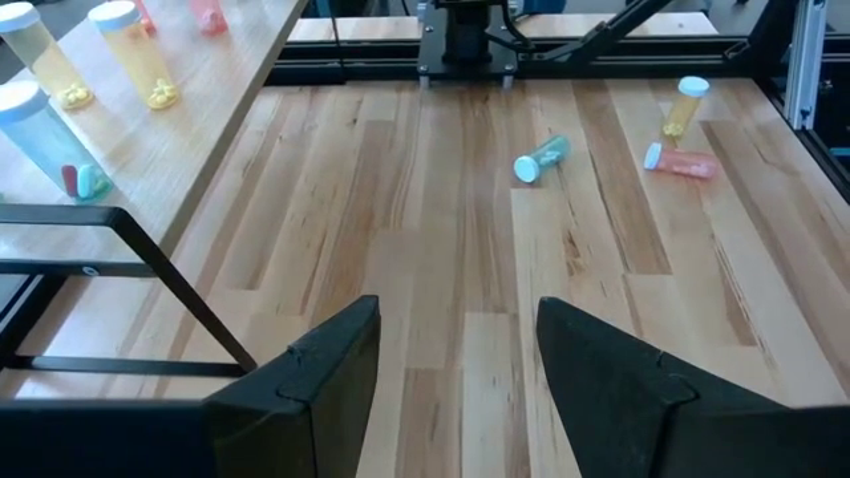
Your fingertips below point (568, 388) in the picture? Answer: No.
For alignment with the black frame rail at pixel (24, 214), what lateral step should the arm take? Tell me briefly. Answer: Maybe 186 mm to the left.
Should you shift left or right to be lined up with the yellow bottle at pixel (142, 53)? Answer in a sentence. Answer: That's left.
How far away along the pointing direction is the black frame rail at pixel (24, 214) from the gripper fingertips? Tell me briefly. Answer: Around 81 mm forward.
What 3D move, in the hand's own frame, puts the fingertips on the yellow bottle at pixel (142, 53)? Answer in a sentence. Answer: Shift 190 mm to the left, 76 mm up and 195 mm forward.
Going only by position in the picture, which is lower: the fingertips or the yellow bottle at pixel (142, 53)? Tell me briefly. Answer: In the picture, the fingertips appear lower than the yellow bottle at pixel (142, 53).
